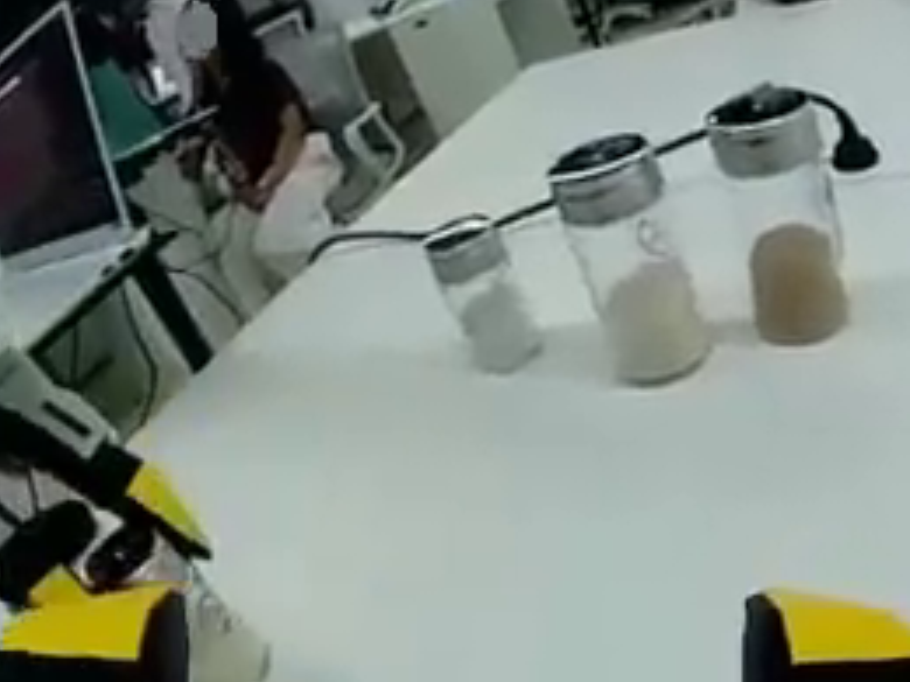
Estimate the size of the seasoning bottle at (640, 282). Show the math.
Actual size ≈ 12.7 cm
Edges: (593, 141), (672, 377)
Size in pixels = √((672 - 593)² + (377 - 141)²) = 249 px
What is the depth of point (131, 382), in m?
2.334
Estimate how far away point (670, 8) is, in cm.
434.3
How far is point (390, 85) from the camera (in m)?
3.707
